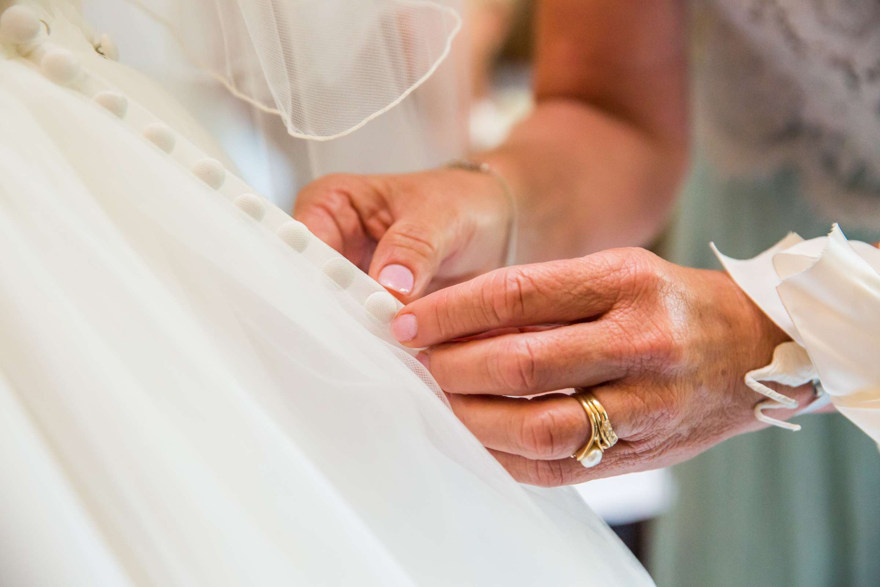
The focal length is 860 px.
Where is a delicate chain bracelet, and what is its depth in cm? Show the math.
Pixel: (509, 199)
Edge pixels: (475, 161), (516, 261)
Size in pixels = sqrt((516 - 475)^2 + (261 - 161)^2) = 108 px
Real size: about 4.9 cm
Distance = focal length * real size / size in pixels = 860 * 4.9 / 108 = 39.0 cm
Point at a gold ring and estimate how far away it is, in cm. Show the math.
Pixel: (596, 431)
Edge pixels: (591, 393), (595, 466)
Size in pixels = sqrt((595 - 591)^2 + (466 - 393)^2) = 73 px
Real size: about 2.3 cm
Distance = focal length * real size / size in pixels = 860 * 2.3 / 73 = 27.1 cm
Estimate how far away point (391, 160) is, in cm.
38.1
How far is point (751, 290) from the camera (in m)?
0.32
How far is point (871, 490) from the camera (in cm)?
48.0
